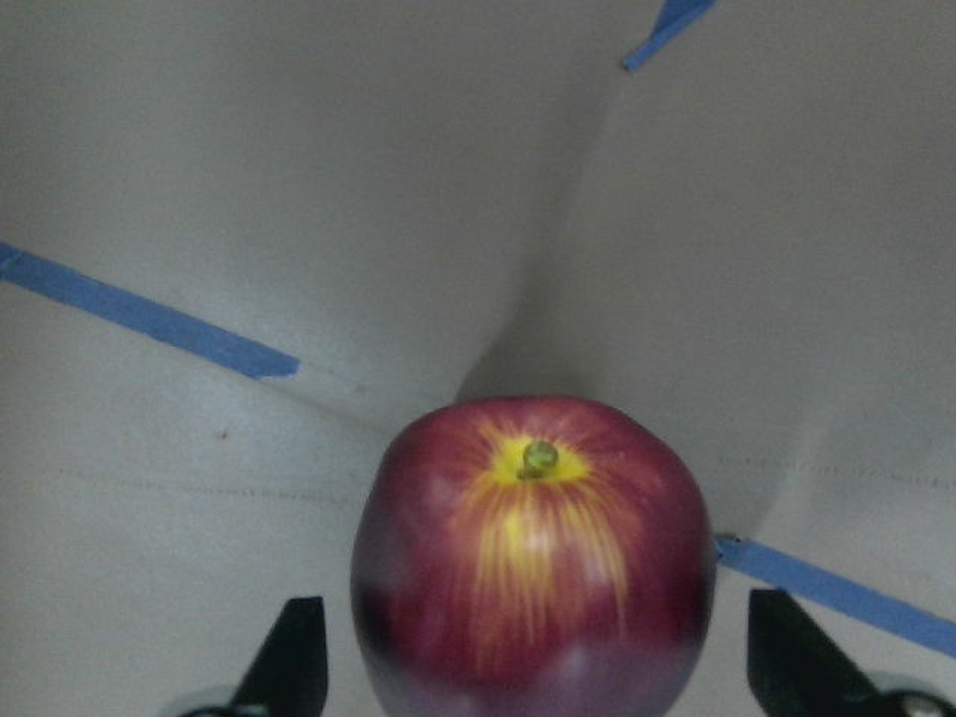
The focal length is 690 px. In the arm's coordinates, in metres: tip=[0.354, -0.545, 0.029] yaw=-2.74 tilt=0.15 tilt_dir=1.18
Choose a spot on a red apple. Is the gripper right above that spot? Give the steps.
Red apple: pixel (535, 556)
Going straight down, the gripper lands at: (536, 546)
Offset right in the picture ≈ 0.002 m
Offset up in the picture ≈ 0.034 m
Picture right, in the arm's axes = (cos(yaw), sin(yaw)) = (cos(-2.74), sin(-2.74)) = (-0.920, -0.391)
Picture up, in the arm's axes = (-sin(yaw), cos(yaw)) = (0.391, -0.920)
Move = offset right × picture right + offset up × picture up = 0.002 × (-0.920, -0.391) + 0.034 × (0.391, -0.920) = (0.011, -0.032) m
Goal = tip + move = (0.354, -0.545) + (0.011, -0.032) = (0.365, -0.577) m
Length of the move = √(0.011² + (-0.032)²) = 0.034 m
Lined up (within 0.02 m)? 0.034 ≥ 0.02, so no
